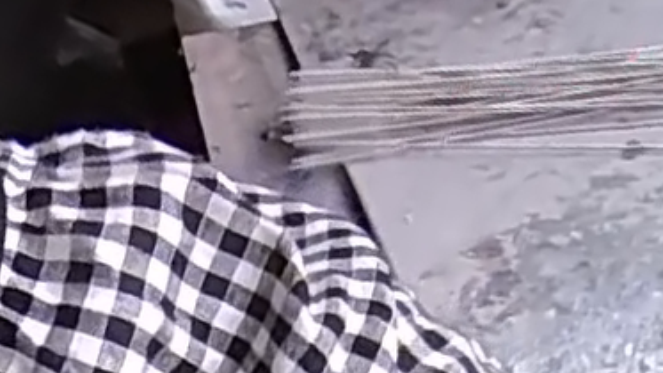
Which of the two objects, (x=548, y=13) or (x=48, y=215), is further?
(x=548, y=13)

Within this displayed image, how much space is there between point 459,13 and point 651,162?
19.0 centimetres

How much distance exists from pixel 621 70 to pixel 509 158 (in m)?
0.095

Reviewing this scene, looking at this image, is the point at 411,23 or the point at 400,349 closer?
the point at 400,349

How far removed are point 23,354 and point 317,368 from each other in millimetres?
57

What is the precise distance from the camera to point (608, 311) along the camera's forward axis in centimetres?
49.1

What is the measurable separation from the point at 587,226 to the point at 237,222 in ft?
1.096

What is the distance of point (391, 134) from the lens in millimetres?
604

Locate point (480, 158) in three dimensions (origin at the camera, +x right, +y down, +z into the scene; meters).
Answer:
(0.079, -0.015, 0.581)

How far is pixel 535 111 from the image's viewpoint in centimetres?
60.3

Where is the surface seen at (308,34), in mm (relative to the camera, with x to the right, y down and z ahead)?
(-15, -98, 717)

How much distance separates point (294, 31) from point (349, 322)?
512mm

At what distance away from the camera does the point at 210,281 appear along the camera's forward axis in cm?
23.7

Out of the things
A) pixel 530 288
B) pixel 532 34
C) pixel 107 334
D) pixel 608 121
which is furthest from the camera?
pixel 532 34

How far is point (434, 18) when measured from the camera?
705 millimetres

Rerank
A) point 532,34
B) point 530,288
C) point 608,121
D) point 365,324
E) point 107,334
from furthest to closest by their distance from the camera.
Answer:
point 532,34, point 608,121, point 530,288, point 365,324, point 107,334

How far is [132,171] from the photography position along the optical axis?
234 mm

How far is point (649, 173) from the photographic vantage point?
0.561 meters

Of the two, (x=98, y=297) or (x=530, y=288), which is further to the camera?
(x=530, y=288)

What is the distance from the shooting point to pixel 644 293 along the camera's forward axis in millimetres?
497

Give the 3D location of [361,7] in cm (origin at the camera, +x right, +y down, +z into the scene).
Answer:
(2.0, -11.6, 72.3)

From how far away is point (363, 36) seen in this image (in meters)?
0.702

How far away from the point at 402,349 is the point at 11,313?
82 mm
